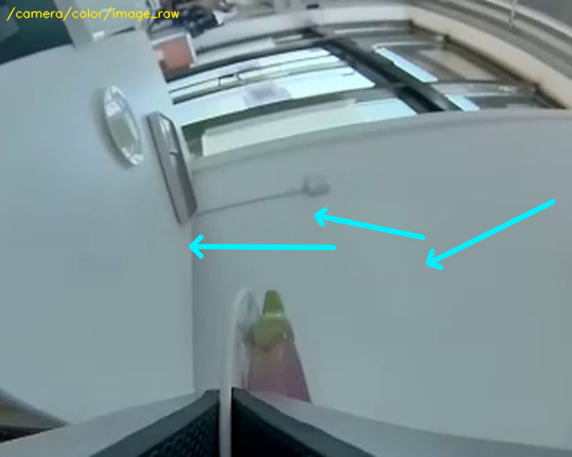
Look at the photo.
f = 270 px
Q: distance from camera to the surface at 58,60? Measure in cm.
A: That's 26.0 centimeters.
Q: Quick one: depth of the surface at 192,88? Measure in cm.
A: I'd say 264.9 centimeters.
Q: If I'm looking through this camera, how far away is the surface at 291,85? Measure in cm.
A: Looks like 257.1 centimeters.
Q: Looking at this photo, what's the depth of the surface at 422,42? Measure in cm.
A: It's roughly 371.4 centimeters from the lens.
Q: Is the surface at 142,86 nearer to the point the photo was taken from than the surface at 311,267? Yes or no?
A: yes
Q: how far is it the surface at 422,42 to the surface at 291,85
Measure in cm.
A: 273.2 centimeters or so.
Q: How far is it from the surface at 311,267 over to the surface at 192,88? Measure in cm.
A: About 261.4 centimeters.
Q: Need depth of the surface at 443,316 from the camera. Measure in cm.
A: 78.1 centimeters.
